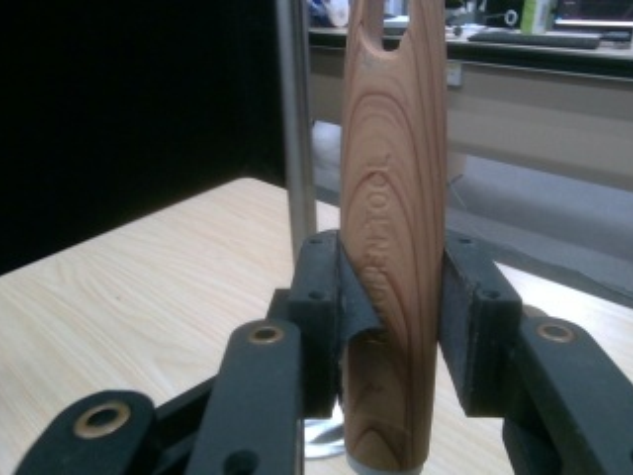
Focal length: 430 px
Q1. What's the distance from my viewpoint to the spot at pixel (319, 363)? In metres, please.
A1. 0.08

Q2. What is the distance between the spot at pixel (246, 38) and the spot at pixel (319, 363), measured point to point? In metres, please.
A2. 1.58

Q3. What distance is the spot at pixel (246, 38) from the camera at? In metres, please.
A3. 1.48

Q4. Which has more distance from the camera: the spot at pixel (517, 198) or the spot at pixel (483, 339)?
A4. spot at pixel (517, 198)

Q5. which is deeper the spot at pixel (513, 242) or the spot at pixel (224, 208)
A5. spot at pixel (513, 242)

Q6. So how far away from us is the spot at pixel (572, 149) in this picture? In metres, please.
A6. 1.47

